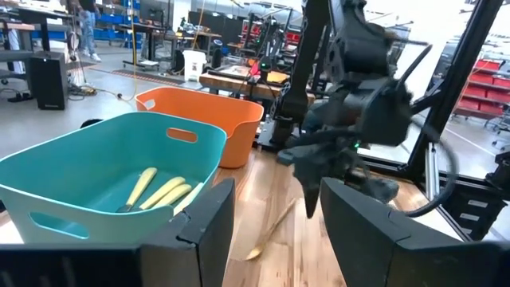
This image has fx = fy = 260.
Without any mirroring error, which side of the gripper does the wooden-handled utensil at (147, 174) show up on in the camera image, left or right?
left
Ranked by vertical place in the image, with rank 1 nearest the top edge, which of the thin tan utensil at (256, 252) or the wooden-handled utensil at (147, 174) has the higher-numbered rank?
the thin tan utensil
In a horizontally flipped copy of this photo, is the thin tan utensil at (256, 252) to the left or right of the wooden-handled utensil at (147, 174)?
left
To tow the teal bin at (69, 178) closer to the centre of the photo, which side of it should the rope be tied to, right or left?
right
